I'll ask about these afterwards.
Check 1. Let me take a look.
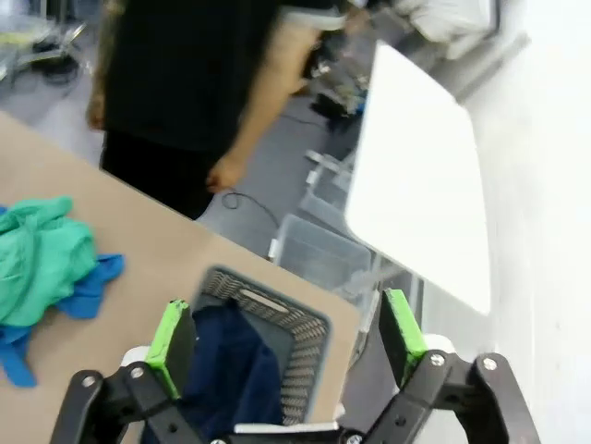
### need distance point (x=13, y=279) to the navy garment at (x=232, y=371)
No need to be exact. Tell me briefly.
I'd say 14 inches.

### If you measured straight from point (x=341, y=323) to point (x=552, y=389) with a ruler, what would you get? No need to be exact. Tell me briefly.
Around 41 inches, point to point.

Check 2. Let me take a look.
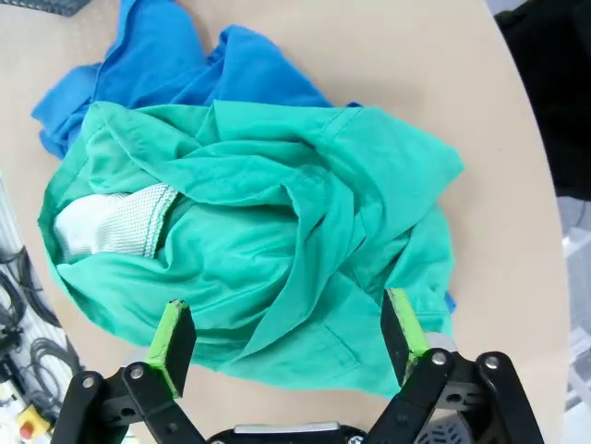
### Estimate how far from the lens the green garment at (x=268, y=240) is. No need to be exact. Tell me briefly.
6 inches, roughly.

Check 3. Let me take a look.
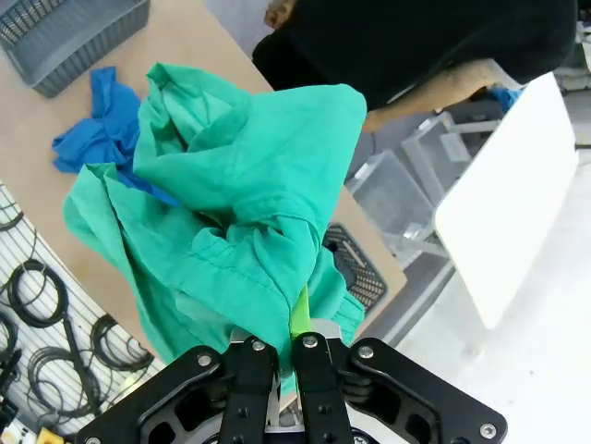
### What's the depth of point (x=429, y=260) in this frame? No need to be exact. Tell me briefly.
The camera is 84 inches from point (x=429, y=260).

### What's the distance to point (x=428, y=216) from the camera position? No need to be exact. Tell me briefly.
75 inches.

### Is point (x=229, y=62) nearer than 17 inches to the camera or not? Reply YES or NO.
NO

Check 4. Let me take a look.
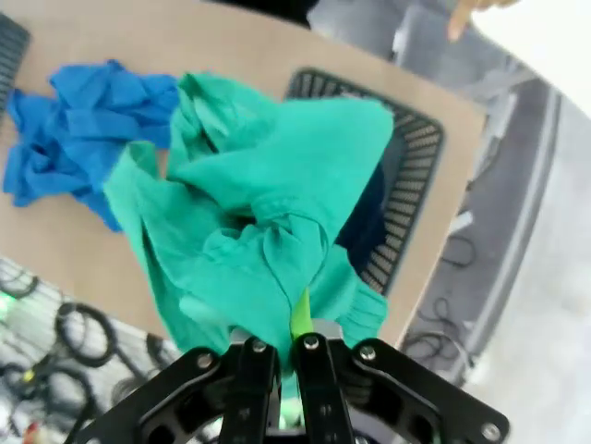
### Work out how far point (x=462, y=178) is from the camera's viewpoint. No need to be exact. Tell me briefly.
Close to 21 inches.

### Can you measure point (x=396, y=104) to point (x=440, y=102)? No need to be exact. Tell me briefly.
That's roughly 7 inches.

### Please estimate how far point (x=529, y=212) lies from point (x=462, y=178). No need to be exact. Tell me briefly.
Approximately 52 inches.

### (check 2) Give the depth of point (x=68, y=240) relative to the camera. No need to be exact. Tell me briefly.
9 inches from the camera.

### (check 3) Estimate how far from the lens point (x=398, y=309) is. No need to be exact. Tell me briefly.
Depth: 81 inches.

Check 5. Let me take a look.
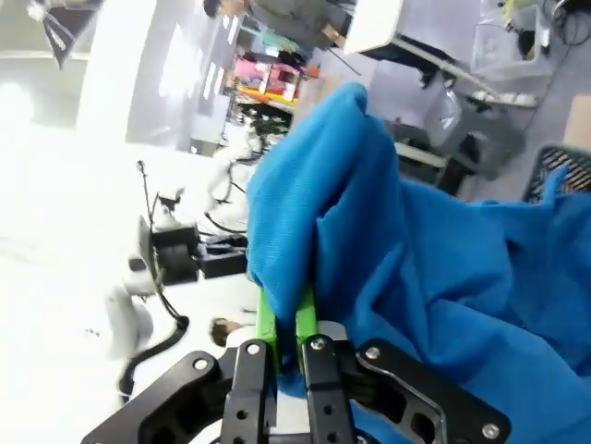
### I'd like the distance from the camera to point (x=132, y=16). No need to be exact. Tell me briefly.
Roughly 75 inches.

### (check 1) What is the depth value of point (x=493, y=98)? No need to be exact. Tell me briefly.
That's 82 inches.

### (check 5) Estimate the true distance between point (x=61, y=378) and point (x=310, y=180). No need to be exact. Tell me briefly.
55 inches or so.

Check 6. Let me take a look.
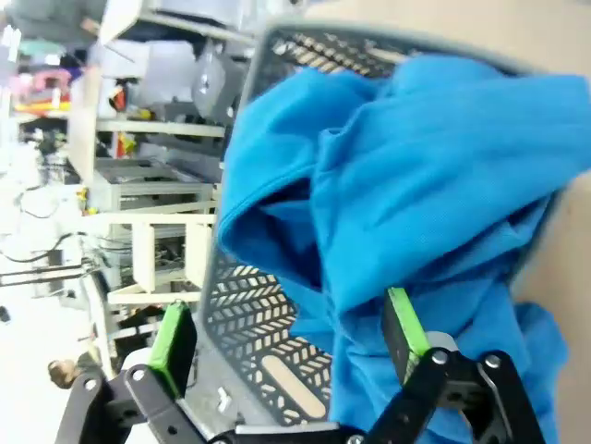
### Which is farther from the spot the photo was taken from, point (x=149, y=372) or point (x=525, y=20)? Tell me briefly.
Point (x=525, y=20) lies farther out.

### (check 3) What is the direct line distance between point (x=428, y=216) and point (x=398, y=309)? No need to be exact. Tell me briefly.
It's about 24 inches.

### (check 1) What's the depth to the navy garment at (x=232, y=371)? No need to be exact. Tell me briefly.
Close to 19 inches.

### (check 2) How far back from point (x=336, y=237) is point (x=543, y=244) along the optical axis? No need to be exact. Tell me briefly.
4 inches more distance.

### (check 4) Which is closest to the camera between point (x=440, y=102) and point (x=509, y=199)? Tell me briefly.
Pretty sure it's point (x=440, y=102).

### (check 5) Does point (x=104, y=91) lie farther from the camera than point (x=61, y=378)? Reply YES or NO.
YES

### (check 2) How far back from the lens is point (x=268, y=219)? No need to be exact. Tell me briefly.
Looks like 6 inches.

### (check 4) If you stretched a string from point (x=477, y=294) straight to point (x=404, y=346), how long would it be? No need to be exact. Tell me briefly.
approx 18 inches

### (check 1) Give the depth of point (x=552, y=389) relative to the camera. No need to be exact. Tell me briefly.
37 inches, roughly.

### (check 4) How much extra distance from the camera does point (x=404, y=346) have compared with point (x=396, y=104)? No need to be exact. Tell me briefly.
Around 46 inches deeper.

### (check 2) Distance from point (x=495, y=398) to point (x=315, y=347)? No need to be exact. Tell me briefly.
4 inches

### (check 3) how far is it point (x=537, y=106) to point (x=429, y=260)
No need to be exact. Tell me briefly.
49 inches or so.

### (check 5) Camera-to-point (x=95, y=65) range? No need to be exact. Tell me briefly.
79 inches or so.

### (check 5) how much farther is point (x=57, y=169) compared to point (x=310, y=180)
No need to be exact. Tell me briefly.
70 inches, approximately.

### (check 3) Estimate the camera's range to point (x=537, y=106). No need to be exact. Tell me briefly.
I'd say 44 inches.

